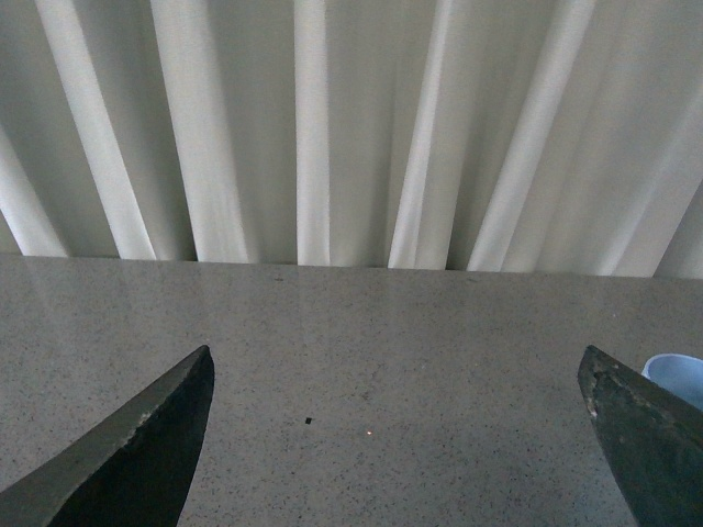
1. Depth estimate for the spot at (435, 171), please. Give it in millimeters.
Its depth is about 559 mm.
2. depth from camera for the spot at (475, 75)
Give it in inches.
About 19.7 in from the camera.
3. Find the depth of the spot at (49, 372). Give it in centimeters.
46.9 cm or so.
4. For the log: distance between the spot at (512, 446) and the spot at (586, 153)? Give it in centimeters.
Around 39.2 cm.
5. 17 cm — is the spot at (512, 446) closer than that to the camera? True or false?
False.
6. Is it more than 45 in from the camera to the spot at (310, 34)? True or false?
False.
